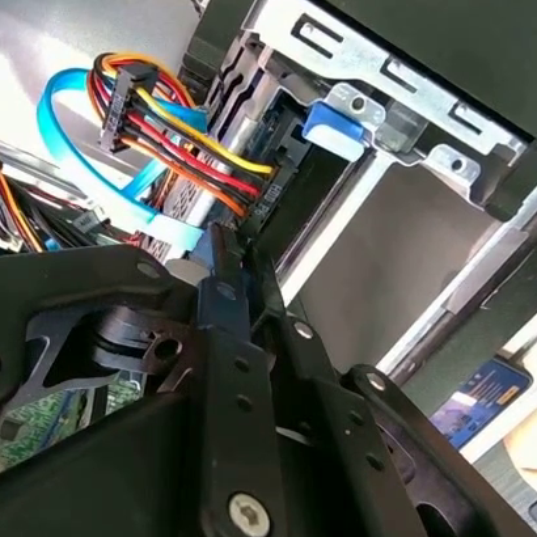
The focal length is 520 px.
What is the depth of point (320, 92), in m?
0.139
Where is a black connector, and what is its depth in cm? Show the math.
Location: (136, 76)
Edges: (112, 152), (142, 63)
Span in the image = sqrt((142 - 112)**2 + (152 - 63)**2) = 94 px
True span ~ 2.6 cm
Depth = focal length * true span / span in the image = 520 * 2.6 / 94 = 14.4 cm
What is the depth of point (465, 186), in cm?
15.2
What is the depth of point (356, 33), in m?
0.119
